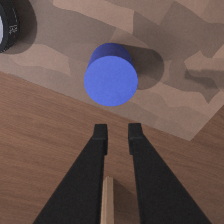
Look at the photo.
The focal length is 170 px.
The approach depth from the fingertips to the cylinder at column 110, row 75 is about 9.2 cm.
In the tool frame, the cylinder at column 110, row 75's up/down displacement from the approach line is 0.5 cm up.
With respect to the gripper tips, the lateral displacement of the cylinder at column 110, row 75 is 0.6 cm to the left.
